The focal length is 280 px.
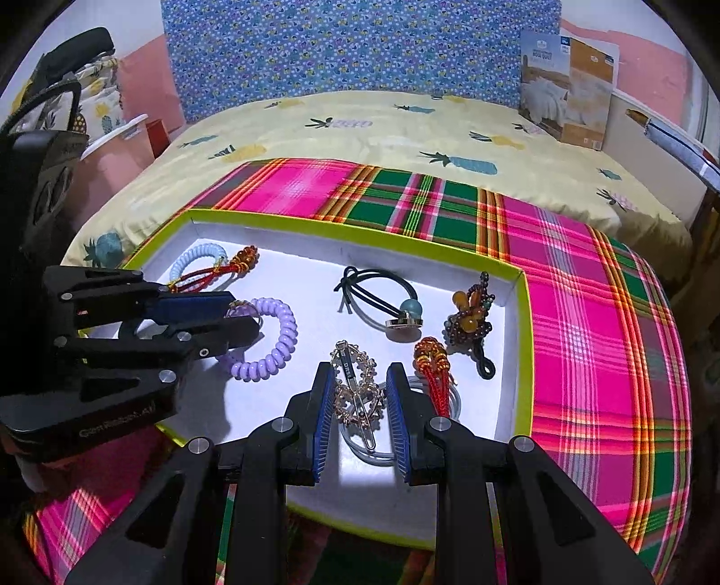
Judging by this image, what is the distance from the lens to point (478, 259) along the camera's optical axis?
15.3 cm

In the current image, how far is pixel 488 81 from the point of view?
36.07 inches

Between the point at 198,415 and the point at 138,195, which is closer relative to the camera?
the point at 198,415

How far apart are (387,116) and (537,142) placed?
0.539m

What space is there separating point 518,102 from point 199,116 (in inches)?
64.31

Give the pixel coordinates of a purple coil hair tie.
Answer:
(274, 341)

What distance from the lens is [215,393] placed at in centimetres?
13.4

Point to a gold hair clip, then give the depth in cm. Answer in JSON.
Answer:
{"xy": [357, 391], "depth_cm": 12.1}

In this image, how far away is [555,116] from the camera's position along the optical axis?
75.6 centimetres

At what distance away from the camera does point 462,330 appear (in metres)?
0.138

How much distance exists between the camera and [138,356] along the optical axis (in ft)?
0.269

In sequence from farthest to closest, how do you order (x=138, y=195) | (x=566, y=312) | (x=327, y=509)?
(x=138, y=195) → (x=566, y=312) → (x=327, y=509)

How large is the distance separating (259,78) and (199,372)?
136.1cm

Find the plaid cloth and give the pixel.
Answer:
[598, 324]

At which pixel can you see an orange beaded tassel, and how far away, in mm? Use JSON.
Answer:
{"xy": [434, 365], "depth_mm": 126}

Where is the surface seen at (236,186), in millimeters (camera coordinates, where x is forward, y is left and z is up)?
(292, 148, 139)

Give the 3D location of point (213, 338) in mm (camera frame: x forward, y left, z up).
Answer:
(121, 71, -18)

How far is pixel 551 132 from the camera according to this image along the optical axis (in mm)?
821

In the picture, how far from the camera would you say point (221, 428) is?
0.121 meters

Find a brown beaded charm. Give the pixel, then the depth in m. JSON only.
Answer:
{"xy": [470, 319], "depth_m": 0.135}

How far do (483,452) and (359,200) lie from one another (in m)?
0.237

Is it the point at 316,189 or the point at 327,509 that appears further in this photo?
the point at 316,189

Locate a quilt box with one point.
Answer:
(567, 90)
